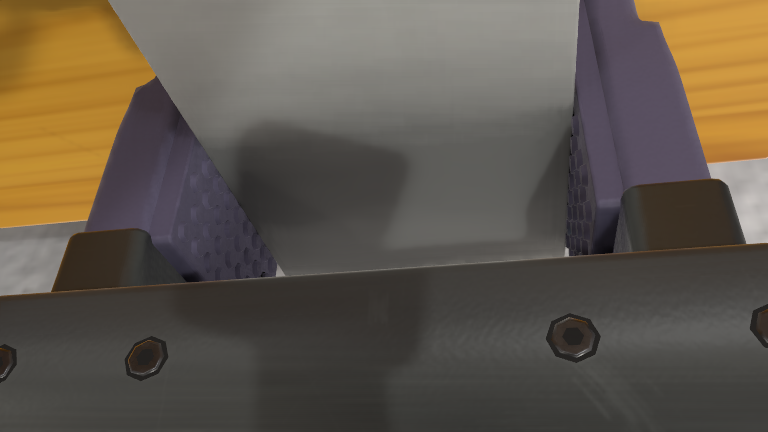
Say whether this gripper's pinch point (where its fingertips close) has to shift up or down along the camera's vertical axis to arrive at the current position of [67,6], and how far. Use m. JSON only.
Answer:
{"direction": "up", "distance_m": 0.022}

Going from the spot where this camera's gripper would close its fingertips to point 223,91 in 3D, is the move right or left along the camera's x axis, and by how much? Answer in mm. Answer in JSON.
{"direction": "left", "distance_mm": 25}

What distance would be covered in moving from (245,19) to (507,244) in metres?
0.062

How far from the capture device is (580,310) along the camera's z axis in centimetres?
6.4

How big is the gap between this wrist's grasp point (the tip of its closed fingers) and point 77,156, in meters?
0.142

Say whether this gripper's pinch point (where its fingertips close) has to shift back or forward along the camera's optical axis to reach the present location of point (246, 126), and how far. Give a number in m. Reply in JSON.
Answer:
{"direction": "back", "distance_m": 0.033}

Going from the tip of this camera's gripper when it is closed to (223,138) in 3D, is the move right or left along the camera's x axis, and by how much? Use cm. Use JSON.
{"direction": "left", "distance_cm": 2.7}

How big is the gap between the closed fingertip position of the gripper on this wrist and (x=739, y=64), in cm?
10.7

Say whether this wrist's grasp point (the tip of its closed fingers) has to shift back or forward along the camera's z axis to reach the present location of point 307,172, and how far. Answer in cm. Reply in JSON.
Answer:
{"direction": "back", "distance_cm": 2.5}

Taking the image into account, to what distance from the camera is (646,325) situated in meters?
0.062

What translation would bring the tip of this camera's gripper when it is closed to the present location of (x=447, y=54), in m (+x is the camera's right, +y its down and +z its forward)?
(0.004, 0.012, -0.045)

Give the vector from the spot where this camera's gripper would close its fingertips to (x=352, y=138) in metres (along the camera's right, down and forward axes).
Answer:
(-0.008, 0.021, -0.032)

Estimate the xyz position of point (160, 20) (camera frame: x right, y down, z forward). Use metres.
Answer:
(-0.026, -0.023, 0.079)

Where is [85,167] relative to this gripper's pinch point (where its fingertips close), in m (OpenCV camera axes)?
(-0.105, 0.015, 0.100)

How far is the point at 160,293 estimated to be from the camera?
0.074 metres

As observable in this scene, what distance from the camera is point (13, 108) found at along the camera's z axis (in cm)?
20.4

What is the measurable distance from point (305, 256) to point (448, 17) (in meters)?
0.060

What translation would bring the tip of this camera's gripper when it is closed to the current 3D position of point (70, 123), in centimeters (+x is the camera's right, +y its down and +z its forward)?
(-10.1, 0.3, 8.2)

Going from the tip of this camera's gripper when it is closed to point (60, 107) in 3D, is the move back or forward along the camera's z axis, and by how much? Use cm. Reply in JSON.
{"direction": "forward", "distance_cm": 7.6}

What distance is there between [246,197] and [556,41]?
0.055 meters
